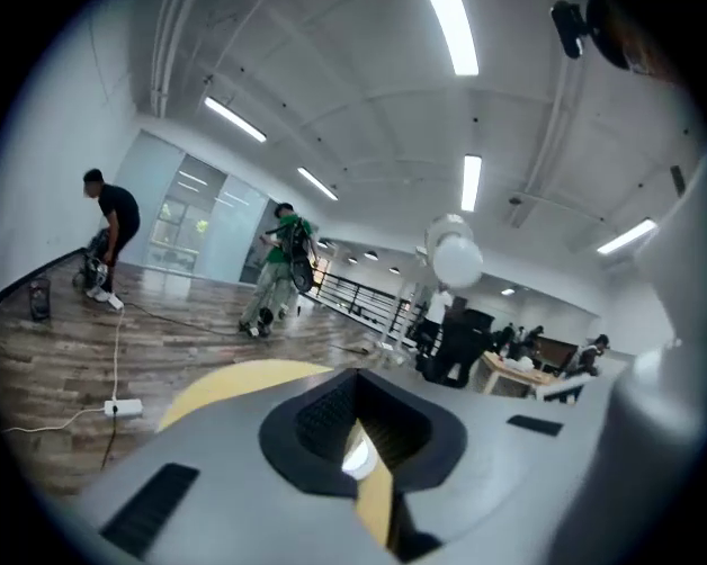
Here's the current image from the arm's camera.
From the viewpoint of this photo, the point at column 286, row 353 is 6 feet away.
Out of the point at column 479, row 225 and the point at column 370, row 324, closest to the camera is the point at column 479, row 225.
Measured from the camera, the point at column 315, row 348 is 7 feet away.
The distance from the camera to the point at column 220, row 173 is 9 feet.
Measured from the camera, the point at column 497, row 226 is 10 feet away.
